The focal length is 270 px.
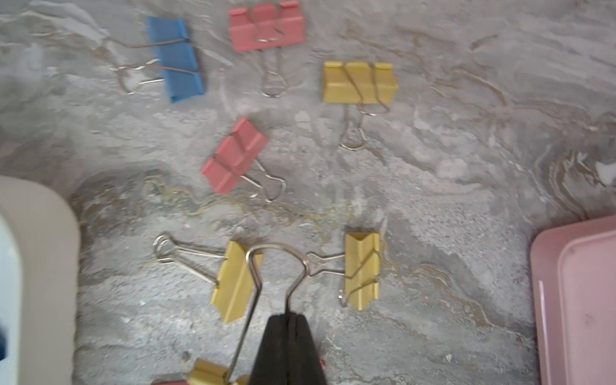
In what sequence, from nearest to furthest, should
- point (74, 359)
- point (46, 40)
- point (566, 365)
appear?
point (46, 40), point (74, 359), point (566, 365)

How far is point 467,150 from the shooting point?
0.737 ft

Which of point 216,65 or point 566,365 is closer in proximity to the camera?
point 216,65

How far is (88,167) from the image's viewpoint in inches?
7.59

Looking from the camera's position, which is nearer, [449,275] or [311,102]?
[311,102]

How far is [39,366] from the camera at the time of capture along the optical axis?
0.16m

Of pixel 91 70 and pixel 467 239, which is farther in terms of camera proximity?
pixel 467 239

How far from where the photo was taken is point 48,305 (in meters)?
0.17

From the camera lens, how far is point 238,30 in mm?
175

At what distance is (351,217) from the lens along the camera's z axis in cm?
22.2

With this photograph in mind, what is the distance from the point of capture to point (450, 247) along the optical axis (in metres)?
0.23

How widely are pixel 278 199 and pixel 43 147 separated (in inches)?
7.08

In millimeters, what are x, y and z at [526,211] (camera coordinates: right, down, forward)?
(179, 13, 238)

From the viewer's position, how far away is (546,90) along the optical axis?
0.22 metres

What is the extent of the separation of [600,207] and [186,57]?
350mm

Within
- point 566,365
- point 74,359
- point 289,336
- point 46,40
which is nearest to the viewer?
point 289,336

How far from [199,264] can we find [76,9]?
197mm

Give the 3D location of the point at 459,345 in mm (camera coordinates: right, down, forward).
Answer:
(128, 121, 250)

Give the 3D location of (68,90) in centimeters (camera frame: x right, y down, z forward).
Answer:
(-17.7, -7.0, 18.3)

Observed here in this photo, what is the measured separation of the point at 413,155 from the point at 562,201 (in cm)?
13.3

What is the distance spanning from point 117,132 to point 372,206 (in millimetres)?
204

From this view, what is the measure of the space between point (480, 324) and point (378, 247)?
0.12 metres

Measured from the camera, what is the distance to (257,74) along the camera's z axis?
197 millimetres
